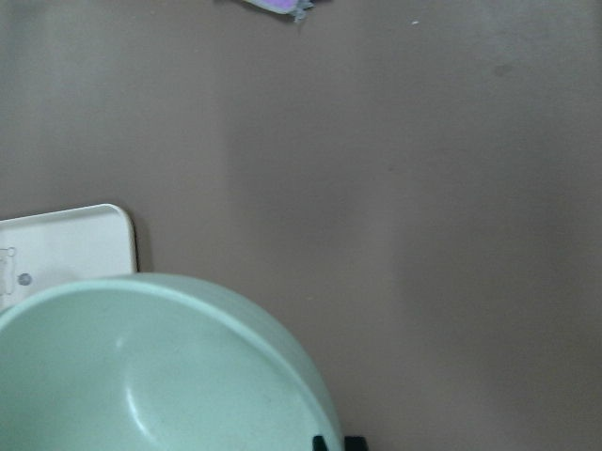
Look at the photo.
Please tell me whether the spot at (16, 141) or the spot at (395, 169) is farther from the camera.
spot at (16, 141)
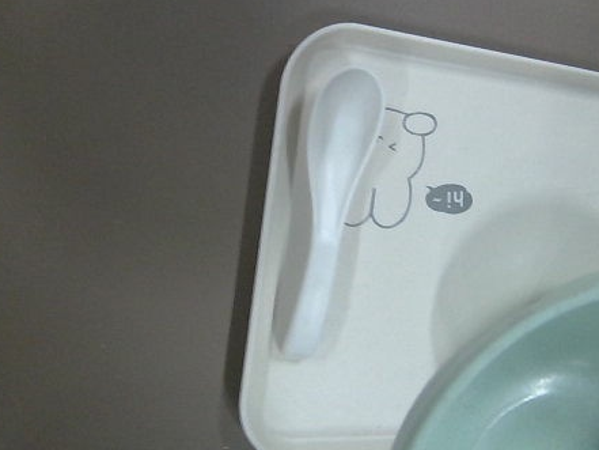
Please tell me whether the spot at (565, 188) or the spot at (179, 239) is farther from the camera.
spot at (565, 188)
